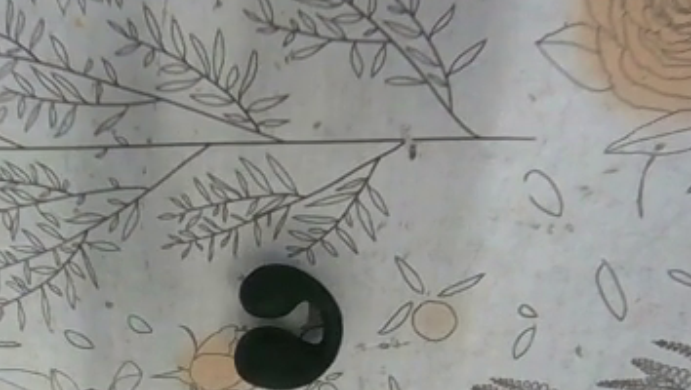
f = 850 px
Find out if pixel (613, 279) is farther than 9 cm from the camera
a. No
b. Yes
b
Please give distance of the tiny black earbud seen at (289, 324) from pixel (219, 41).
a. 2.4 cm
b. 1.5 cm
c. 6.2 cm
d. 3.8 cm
c
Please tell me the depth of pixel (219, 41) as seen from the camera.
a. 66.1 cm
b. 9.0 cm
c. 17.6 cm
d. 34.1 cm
c
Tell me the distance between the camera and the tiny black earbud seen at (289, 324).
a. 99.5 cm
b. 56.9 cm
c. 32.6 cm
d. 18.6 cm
d
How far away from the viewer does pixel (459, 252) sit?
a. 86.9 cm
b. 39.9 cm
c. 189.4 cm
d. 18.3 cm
d
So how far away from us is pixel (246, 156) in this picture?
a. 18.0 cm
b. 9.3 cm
a
